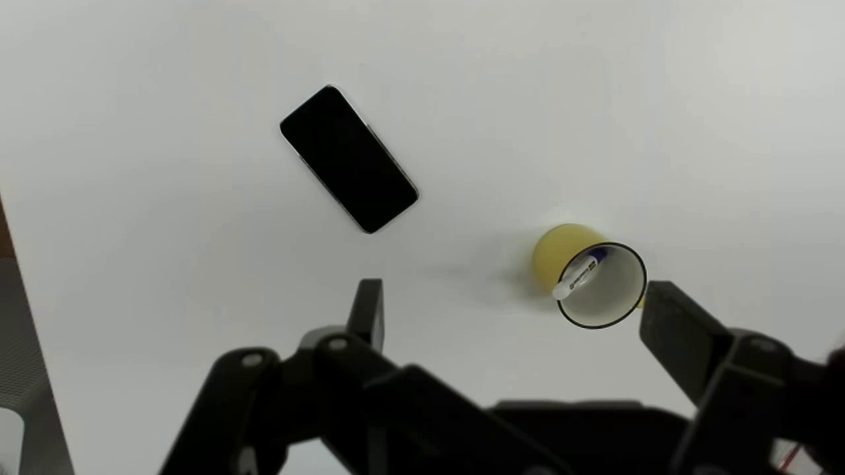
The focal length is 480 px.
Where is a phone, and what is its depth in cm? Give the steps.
Pixel: (341, 150)
Edges: (303, 103), (395, 216)
Apparent span = sqrt((395 - 303)**2 + (216 - 103)**2) = 146 px
Real span ~ 14.6 cm
Depth = focal length * real span / apparent span = 480 * 14.6 / 146 = 48.0 cm
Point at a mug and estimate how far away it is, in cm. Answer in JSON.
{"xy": [603, 301], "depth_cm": 53.0}
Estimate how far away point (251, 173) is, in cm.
49.1
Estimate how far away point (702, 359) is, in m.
0.127
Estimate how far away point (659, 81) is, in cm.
51.7
